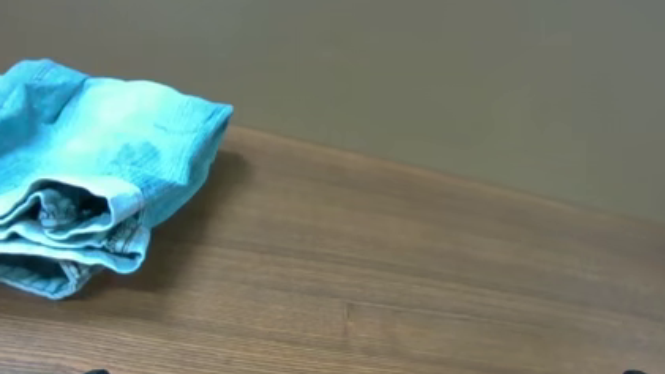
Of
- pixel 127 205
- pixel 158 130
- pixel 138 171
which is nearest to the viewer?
pixel 127 205

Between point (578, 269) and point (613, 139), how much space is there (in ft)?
0.656

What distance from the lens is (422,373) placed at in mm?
338

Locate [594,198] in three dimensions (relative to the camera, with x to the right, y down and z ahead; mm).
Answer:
(355, 15, 667)

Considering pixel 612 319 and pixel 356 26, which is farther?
pixel 356 26

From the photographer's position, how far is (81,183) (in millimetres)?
286

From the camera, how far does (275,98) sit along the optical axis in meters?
0.596

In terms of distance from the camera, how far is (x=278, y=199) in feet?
1.610

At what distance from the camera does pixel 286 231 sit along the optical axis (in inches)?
17.55

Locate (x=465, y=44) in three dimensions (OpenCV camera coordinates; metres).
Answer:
(0.147, -0.156, 0.565)

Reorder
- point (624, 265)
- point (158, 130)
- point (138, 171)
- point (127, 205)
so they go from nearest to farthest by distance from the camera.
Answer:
point (127, 205) < point (138, 171) < point (158, 130) < point (624, 265)

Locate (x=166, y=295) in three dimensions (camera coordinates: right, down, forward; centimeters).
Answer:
(-10.9, 7.3, 34.5)

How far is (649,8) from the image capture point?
0.542 metres

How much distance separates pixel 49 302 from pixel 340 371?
0.181 metres

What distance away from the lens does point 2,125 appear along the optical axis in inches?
15.63

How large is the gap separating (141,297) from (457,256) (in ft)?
0.927

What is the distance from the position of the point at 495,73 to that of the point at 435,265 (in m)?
0.254

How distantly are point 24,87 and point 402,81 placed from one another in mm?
363

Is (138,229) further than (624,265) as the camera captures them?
No

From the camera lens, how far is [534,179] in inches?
25.61

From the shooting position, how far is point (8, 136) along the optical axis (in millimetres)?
400

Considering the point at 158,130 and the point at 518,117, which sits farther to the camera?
the point at 518,117

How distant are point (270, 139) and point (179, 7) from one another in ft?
0.538
